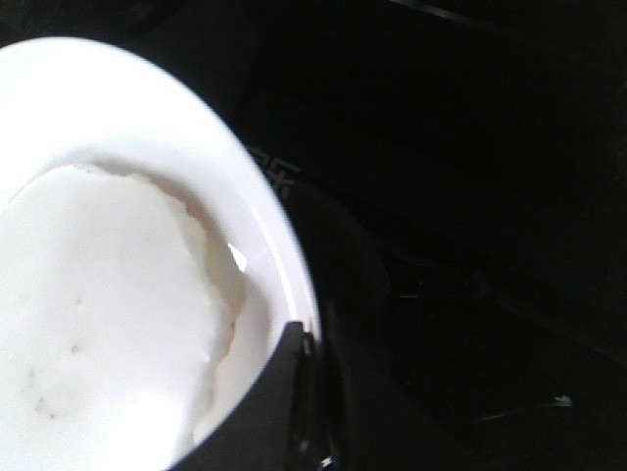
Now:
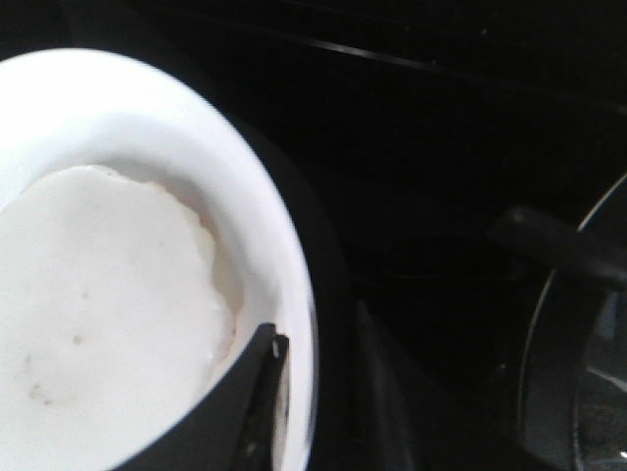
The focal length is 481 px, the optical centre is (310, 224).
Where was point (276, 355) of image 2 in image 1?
on the gripper
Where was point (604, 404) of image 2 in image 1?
out of view
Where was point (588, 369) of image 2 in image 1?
out of view
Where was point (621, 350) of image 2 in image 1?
out of view
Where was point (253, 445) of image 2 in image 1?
on the gripper
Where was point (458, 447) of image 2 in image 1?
on the gripper
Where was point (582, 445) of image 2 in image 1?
out of view
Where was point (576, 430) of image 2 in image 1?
out of view
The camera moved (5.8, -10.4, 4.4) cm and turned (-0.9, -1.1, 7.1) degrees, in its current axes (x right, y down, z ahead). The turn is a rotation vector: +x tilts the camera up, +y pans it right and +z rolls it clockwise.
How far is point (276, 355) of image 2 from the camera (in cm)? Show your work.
Same point in image 1: it moves with the camera, so can't triangulate
Depth by eye ≈ 10.1 cm
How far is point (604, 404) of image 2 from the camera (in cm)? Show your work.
Same point in image 1: out of view, so can't triangulate
Depth by eye ≈ 11.6 cm
